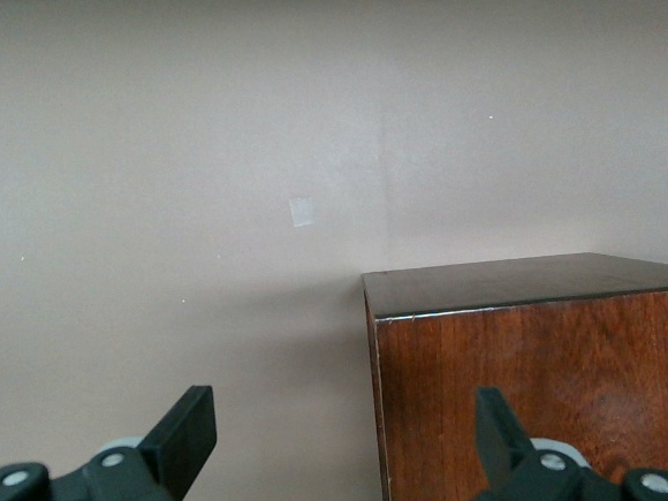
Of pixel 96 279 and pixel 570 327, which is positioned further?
pixel 96 279

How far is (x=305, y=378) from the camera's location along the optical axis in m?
0.51

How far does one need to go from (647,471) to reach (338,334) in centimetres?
41.5

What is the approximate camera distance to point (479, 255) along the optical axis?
1.626 feet

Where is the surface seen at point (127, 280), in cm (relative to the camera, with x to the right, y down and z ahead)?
(-23.1, 3.4, 50.4)

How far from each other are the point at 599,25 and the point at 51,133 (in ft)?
2.00

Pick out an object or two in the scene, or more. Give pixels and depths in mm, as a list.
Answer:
- box (538,377): 290 mm

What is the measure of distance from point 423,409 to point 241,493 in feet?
1.09

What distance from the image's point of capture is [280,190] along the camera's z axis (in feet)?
1.62

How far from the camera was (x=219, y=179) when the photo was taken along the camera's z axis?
49.4 centimetres

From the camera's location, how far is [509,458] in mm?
111

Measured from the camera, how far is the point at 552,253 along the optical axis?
19.48 inches

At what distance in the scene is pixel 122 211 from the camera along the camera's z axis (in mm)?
499

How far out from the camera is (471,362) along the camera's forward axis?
11.42 inches

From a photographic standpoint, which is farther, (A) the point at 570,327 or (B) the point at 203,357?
(B) the point at 203,357

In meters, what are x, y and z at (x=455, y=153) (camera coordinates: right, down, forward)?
(0.134, -0.106, 0.487)

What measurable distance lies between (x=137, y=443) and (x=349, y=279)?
15.17 inches
